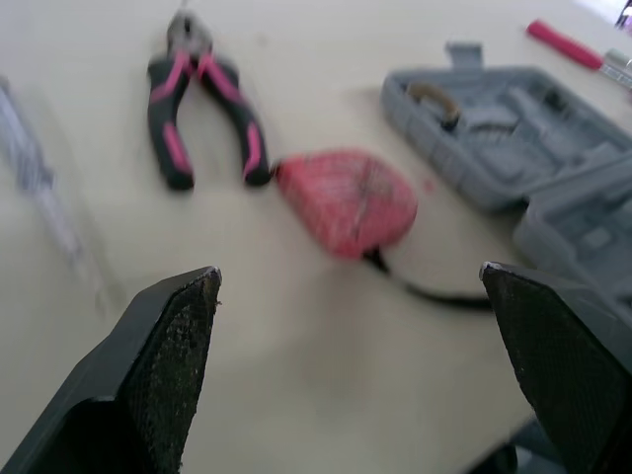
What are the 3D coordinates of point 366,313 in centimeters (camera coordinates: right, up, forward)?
(1.8, -3.0, 15.5)

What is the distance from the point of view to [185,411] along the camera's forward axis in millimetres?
74

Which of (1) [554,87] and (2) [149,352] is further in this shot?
(1) [554,87]

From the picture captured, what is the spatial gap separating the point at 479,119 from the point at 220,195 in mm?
190

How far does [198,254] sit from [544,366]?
0.117 meters

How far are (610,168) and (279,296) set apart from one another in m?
0.247

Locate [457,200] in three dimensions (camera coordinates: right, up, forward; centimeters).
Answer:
(7.7, 2.1, 21.7)

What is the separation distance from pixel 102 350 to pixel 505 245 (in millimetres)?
197

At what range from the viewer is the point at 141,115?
181 mm

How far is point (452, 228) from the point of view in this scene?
0.201 metres

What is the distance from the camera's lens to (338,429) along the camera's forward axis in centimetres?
12.6

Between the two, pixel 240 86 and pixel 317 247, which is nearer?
pixel 317 247

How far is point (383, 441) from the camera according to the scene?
129 millimetres

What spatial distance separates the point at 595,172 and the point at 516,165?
0.173 ft

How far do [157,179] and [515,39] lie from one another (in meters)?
0.462

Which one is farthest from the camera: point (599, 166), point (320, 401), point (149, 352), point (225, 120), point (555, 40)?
point (555, 40)

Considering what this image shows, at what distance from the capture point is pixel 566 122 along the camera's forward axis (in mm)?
318

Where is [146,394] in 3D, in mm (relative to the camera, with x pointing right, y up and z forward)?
(-27, -24, 60)

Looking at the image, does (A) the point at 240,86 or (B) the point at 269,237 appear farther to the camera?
(A) the point at 240,86

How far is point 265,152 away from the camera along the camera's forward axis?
0.591 ft

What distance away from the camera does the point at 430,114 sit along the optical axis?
24.9 centimetres

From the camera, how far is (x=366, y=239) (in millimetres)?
161

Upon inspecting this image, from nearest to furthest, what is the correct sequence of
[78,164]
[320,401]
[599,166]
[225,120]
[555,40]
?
1. [320,401]
2. [78,164]
3. [225,120]
4. [599,166]
5. [555,40]
